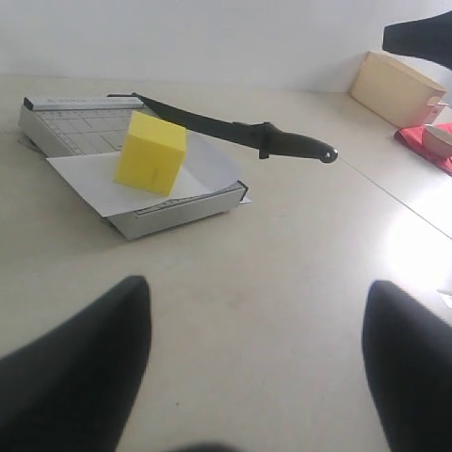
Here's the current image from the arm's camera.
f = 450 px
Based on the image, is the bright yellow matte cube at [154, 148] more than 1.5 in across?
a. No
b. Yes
b.
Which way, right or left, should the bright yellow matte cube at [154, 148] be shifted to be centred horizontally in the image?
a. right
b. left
a.
